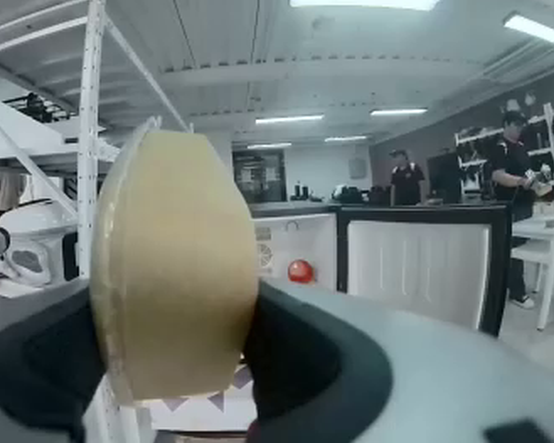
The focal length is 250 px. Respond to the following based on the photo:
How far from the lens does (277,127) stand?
4811mm

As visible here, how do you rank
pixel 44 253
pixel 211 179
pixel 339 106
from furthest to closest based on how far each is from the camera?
pixel 339 106 → pixel 44 253 → pixel 211 179

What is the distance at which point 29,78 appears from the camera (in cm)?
62.3

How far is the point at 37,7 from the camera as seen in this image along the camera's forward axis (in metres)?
0.993

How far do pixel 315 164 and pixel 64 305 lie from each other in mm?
5475

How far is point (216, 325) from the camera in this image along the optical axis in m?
0.082

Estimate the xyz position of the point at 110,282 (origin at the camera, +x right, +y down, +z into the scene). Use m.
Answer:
(-0.042, 0.018, 0.058)

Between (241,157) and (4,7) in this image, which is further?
(241,157)

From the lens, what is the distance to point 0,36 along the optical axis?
14.08 inches

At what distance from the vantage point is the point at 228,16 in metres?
1.815

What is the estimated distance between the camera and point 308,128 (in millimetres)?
4902

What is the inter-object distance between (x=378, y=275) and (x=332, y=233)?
0.589 ft

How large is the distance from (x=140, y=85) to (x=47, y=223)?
0.813 metres

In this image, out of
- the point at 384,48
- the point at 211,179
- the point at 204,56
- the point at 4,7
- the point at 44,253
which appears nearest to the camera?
the point at 211,179

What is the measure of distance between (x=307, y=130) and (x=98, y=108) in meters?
4.238

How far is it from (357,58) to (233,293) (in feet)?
12.618

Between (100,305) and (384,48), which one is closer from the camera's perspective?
(100,305)

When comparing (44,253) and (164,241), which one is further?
(44,253)

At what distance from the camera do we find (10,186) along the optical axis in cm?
211.9

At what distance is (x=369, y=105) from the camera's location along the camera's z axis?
184.33 inches

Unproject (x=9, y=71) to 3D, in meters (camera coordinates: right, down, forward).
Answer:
(-1.055, -0.574, 0.518)

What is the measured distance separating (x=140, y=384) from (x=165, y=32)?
8.974ft

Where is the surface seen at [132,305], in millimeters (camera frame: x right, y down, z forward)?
(-37, 25, 62)
